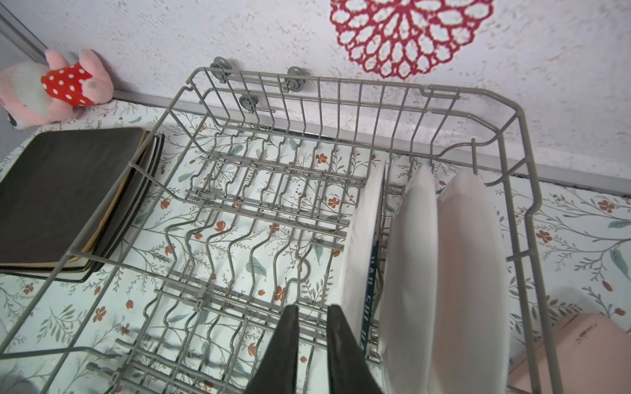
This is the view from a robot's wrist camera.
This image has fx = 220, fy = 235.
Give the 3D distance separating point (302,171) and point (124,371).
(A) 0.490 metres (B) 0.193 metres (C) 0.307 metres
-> C
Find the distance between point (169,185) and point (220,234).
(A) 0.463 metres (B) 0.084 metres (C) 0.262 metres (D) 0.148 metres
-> D
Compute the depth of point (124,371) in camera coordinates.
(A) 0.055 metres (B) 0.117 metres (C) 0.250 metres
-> C
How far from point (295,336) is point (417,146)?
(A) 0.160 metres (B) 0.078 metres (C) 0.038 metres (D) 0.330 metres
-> D
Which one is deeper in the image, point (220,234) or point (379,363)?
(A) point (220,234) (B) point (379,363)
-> A
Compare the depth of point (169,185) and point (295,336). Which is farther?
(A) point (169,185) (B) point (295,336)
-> A
